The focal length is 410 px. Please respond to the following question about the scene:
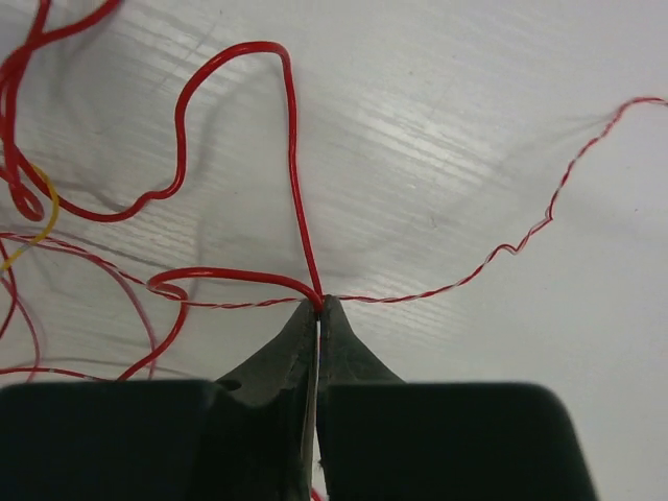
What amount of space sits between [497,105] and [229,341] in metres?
0.141

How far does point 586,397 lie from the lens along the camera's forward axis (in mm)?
209

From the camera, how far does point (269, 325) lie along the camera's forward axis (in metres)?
0.172

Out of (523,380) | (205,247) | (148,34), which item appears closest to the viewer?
(148,34)

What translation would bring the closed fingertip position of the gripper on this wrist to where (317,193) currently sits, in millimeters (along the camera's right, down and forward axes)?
(-2, -42, 7)

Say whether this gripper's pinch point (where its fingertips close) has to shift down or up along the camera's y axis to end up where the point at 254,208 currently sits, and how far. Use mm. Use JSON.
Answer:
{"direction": "up", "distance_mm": 36}

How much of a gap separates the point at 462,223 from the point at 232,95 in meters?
0.100

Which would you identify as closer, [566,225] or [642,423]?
[566,225]

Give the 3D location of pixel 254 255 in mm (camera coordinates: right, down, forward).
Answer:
(-32, 1, 161)

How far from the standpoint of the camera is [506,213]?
16.9cm

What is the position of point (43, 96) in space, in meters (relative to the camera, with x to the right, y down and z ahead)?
(-0.096, -0.051, 0.133)

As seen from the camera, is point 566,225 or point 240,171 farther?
point 566,225

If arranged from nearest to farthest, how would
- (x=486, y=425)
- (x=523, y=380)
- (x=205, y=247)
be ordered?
(x=486, y=425) < (x=205, y=247) < (x=523, y=380)

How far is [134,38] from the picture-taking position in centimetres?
13.1

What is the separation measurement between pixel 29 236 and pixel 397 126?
0.139 meters

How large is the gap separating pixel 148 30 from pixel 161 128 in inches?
1.19

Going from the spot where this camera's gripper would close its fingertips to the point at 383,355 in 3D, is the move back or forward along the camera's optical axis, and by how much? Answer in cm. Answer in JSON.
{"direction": "forward", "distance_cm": 3.5}

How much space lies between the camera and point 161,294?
0.161 m

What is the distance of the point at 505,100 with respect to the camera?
0.153 metres

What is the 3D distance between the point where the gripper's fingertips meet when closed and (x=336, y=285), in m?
0.022

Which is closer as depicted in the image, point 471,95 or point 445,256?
point 471,95

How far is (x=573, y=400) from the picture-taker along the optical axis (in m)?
0.208

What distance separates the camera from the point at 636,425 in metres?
0.221

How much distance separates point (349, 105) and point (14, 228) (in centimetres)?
12.7

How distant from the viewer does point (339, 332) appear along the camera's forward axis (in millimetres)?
106

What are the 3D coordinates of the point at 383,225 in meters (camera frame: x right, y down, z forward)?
(0.019, -0.011, 0.164)
